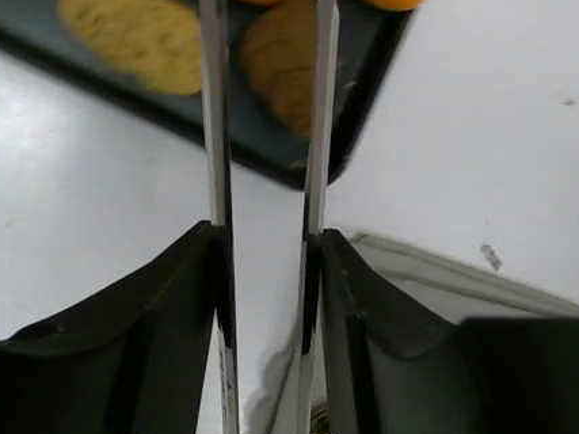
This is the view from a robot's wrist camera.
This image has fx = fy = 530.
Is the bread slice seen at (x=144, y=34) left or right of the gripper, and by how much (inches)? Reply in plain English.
Estimate: 3.5 inches left.
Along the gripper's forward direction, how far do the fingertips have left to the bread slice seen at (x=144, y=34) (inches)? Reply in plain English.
Close to 8.0 inches.
